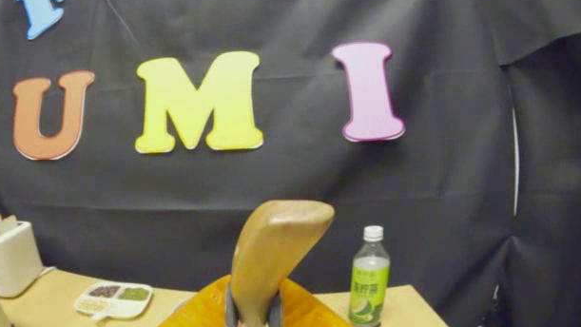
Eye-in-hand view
Of the two, the wooden spoon at <271, 258> and the white appliance at <11, 256>, which one is farther back?

the white appliance

Tell me the distance from the viewpoint to the point at <4, 184>. (Unit: millimeters)

about 616mm

Check whether the distance from the camera to the point at <97, 51> exceeds 300mm. Answer yes or no.

yes

What is the distance between the camera and the point at <277, 86>? (Unit: millimeters)

about 766mm

quick q: the point at <363, 144> under 1000mm from the cam? Answer yes or no.

yes

How much distance separates the camera from the point at <183, 125>? (Unit: millimeters)

about 748mm

Distance of the point at <176, 179> from the lens? (Unit: millimeters)

about 742mm

